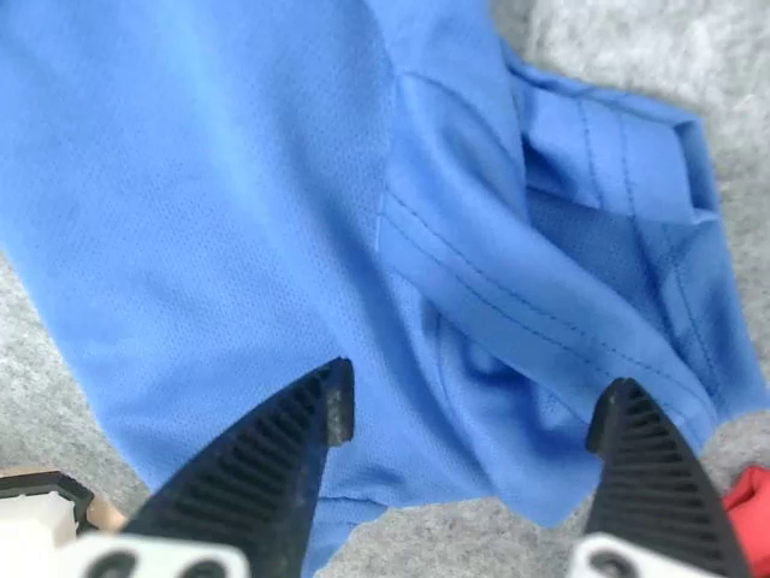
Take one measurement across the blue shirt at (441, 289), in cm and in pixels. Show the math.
Real size ~ 20.3 cm
Edges: (27, 289), (735, 289)
Size in pixels = 735 - 27 = 708 px
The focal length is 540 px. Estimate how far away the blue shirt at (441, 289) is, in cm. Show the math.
Depth = focal length * real size / size in pixels = 540 * 20.3 / 708 = 15.5 cm
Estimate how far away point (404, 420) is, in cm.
15.6
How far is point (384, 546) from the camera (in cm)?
21.8
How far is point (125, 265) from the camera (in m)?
0.158
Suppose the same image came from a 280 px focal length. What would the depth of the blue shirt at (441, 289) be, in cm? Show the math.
Depth = focal length * real size / size in pixels = 280 * 20.3 / 708 = 8.0 cm
